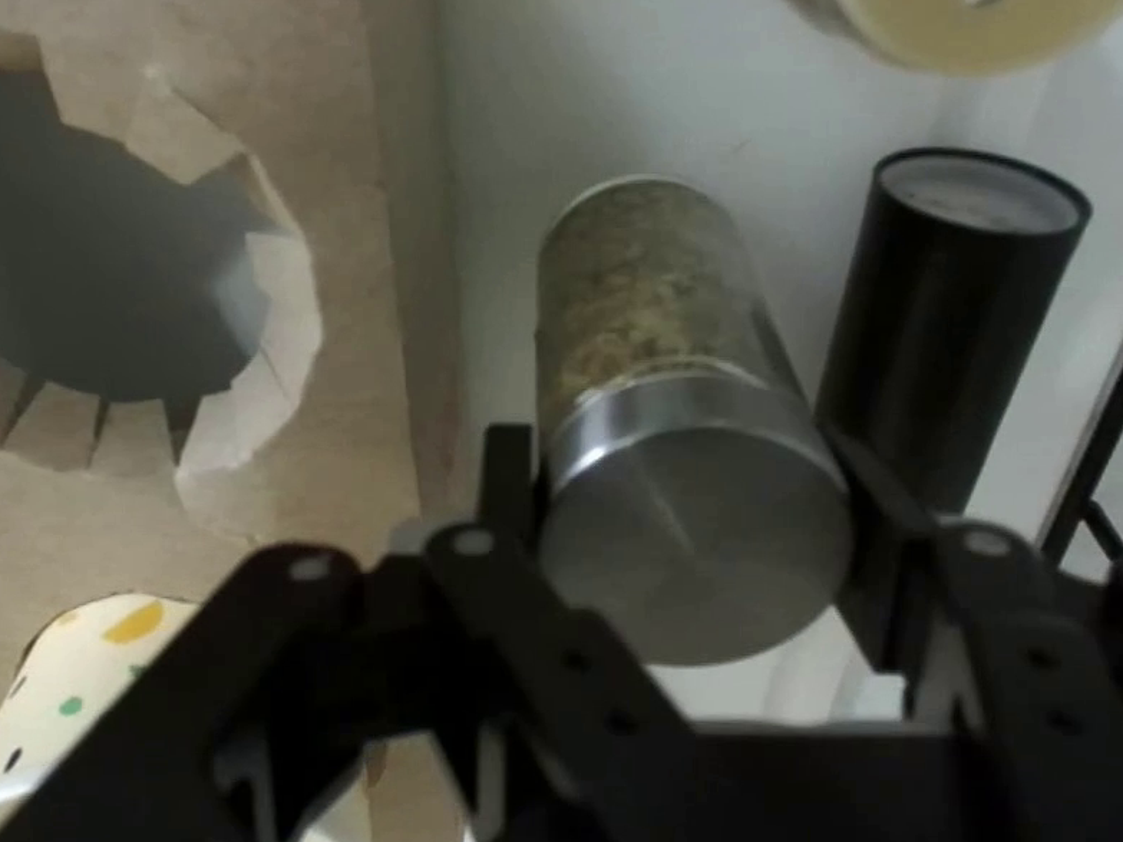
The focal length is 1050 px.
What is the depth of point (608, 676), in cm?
9.3
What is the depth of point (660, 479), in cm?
14.3
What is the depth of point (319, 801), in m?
0.115
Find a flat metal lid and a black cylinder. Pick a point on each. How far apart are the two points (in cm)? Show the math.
Flat metal lid: pixel (696, 545), depth ≈ 14.8 cm
Black cylinder: pixel (947, 334), depth ≈ 21.4 cm
Difference in the image plane ≈ 7.3 cm
Depth difference = 21.4 - 14.8 = 6.6 cm
Straight-line distance = √(difference in the image plane² + depth difference²) = √(7.3² + 6.6²) = 9.8 cm
